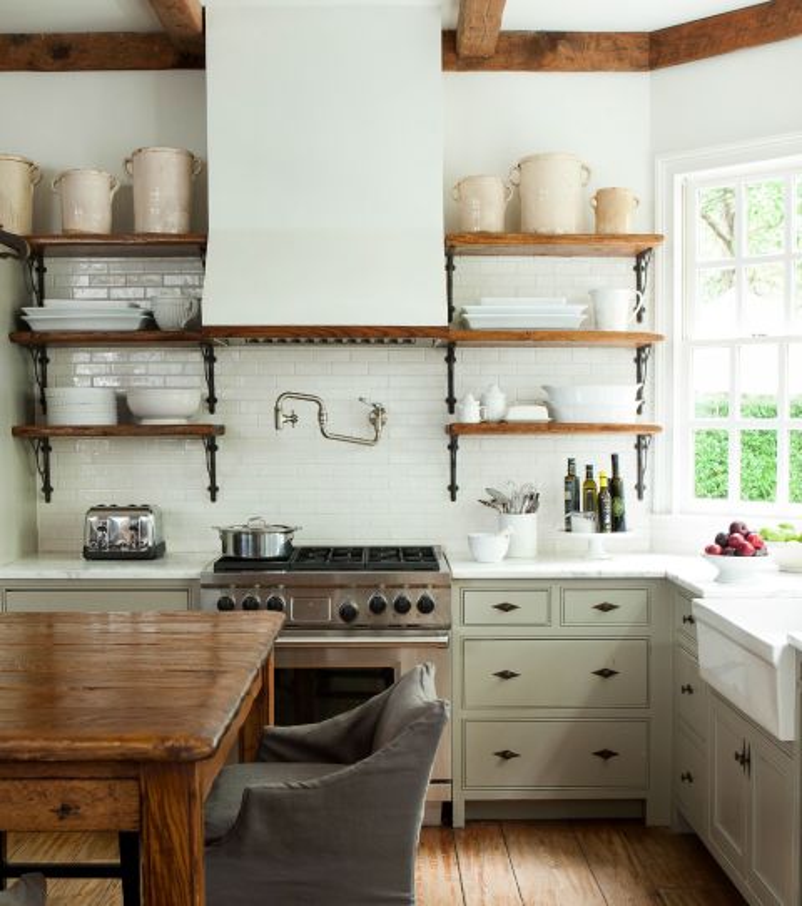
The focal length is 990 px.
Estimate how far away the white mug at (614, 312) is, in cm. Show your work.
Edge pixels: (591, 305), (644, 305)
Physical size: about 23.7 cm
Size in pixels = 644 - 591 = 53 px
Depth = focal length * physical size / size in pixels = 990 * 23.7 / 53 = 442.7 cm
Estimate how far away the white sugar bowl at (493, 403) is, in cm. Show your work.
Edge pixels: (493, 384), (493, 422)
Physical size: about 17.1 cm
Size in pixels = 422 - 384 = 38 px
Depth = focal length * physical size / size in pixels = 990 * 17.1 / 38 = 445.5 cm
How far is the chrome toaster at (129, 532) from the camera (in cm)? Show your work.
Edge pixels: (83, 532), (163, 532)
Physical size: about 35.0 cm
Size in pixels = 163 - 83 = 80 px
Depth = focal length * physical size / size in pixels = 990 * 35.0 / 80 = 433.1 cm
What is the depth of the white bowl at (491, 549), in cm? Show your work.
Edge pixels: (468, 544), (509, 544)
Physical size: about 17.5 cm
Size in pixels = 509 - 468 = 41 px
Depth = focal length * physical size / size in pixels = 990 * 17.5 / 41 = 422.6 cm
